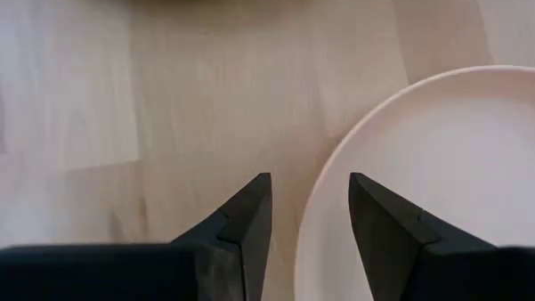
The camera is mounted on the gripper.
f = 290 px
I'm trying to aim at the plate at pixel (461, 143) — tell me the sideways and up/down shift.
Correction is 7.7 cm to the right and 0.5 cm up.
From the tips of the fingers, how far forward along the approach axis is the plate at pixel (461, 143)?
3.6 cm along the approach axis.
